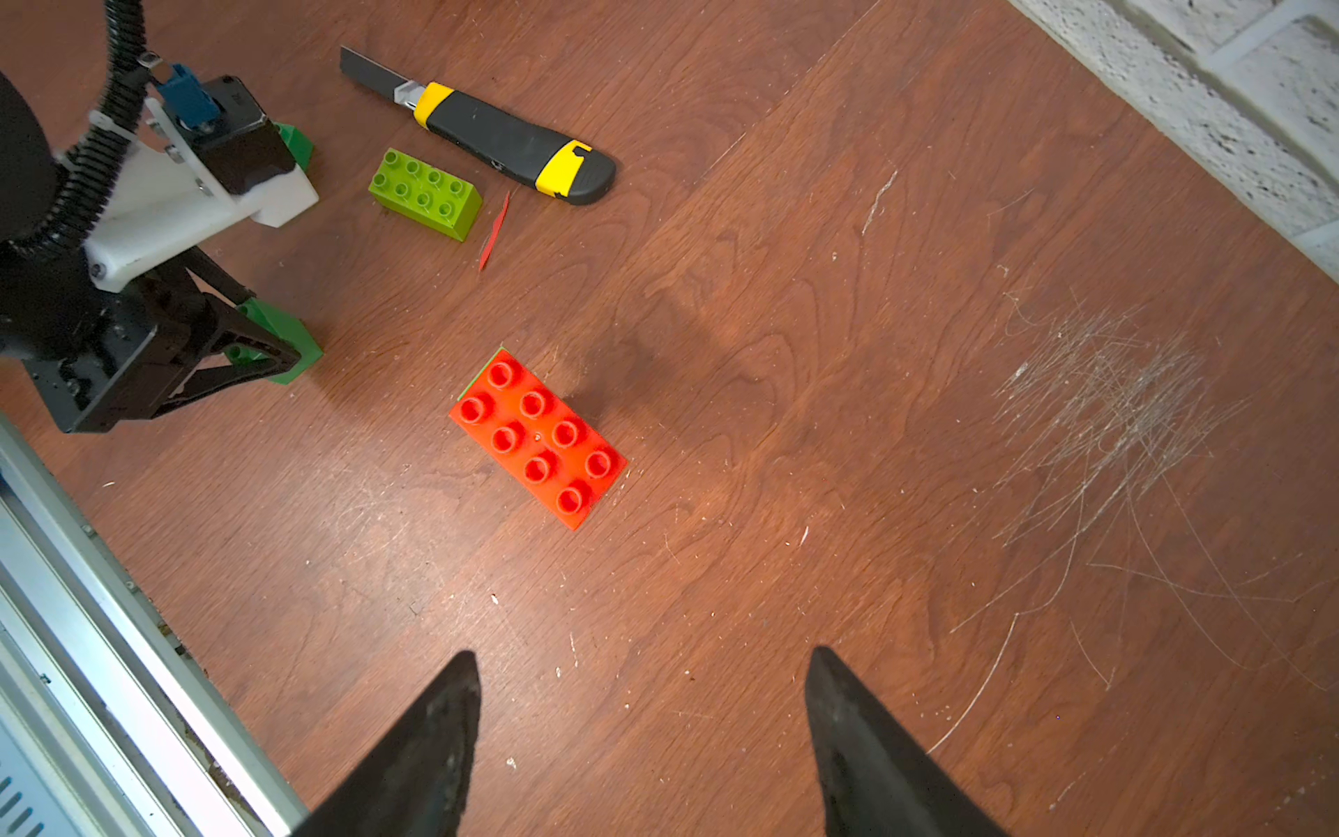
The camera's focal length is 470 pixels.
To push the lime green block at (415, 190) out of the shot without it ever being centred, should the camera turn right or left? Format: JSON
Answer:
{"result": "right"}
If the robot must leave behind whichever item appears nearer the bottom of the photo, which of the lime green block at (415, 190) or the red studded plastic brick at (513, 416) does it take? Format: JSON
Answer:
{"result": "the lime green block"}
